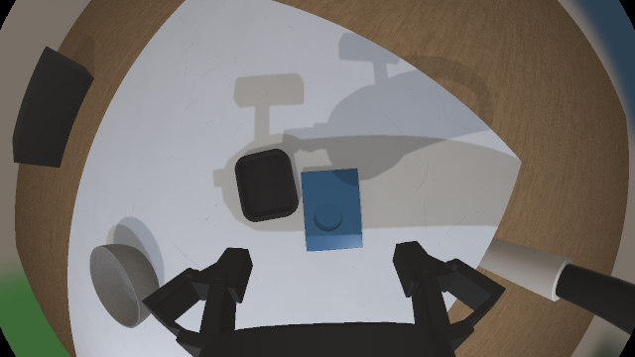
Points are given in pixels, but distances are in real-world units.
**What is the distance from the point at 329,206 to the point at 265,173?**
roughly 76 millimeters

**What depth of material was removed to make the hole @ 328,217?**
roughly 5 millimeters

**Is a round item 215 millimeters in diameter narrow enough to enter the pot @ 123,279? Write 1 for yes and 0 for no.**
0

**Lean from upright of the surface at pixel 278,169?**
roughly 90°

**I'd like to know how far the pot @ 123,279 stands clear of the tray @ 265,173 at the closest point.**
roughly 168 millimeters

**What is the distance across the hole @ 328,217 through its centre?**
roughly 29 millimeters

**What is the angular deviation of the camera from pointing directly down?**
roughly 3°

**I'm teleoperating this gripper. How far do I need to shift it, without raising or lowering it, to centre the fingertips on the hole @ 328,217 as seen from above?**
roughly 8 millimeters

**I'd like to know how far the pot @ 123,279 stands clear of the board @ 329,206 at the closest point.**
roughly 214 millimeters

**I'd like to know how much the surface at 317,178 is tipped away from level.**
roughly 0°

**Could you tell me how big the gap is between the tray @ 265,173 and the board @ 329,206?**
roughly 5 millimeters

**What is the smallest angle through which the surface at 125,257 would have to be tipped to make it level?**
roughly 87°

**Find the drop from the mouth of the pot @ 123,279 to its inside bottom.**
roughly 51 millimeters

